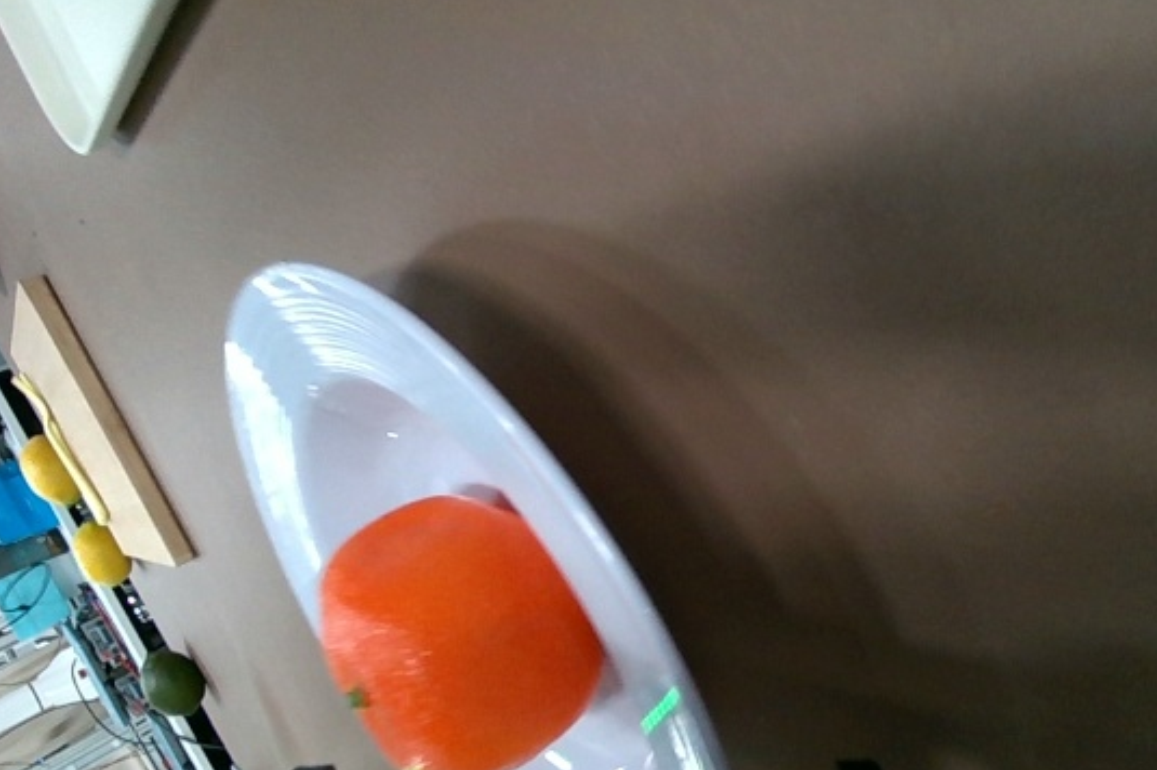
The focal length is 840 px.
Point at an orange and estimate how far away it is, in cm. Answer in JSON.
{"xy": [461, 636], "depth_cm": 17.1}
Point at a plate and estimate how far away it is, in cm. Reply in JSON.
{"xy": [295, 362], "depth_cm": 21.9}
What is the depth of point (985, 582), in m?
0.133
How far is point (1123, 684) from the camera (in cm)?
12.3
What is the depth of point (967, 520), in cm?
13.1
